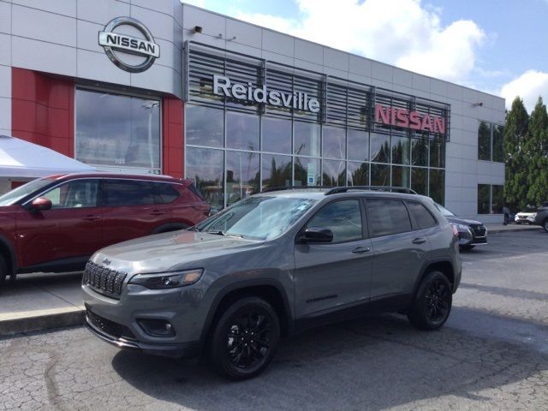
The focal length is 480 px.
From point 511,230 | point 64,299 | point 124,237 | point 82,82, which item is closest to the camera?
point 64,299

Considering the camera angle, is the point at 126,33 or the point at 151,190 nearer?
the point at 151,190

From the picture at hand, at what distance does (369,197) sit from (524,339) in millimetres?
2558

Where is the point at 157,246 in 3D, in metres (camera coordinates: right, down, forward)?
(-1.12, 0.39, 4.57)

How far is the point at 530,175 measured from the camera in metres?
35.7

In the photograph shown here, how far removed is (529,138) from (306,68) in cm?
2557

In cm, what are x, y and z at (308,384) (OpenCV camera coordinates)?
(31, 157, 420)

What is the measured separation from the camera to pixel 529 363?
4.88m

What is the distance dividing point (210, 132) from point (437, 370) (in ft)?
43.4

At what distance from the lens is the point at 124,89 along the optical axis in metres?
14.4

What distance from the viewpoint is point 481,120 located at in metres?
28.2

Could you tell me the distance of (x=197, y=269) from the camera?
393 cm

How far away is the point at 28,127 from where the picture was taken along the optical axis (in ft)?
41.6

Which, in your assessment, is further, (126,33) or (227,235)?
(126,33)

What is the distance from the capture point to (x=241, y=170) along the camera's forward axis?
17.4 m

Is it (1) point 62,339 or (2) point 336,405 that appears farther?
(1) point 62,339

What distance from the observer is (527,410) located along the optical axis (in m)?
3.79

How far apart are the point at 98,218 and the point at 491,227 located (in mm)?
23236

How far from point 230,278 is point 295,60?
52.2 feet

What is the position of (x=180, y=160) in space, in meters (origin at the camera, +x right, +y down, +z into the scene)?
(-3.08, -1.48, 15.62)

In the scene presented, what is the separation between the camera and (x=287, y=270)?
441cm

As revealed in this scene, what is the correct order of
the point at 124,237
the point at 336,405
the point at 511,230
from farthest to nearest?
1. the point at 511,230
2. the point at 124,237
3. the point at 336,405

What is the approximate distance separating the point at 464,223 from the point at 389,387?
1159cm
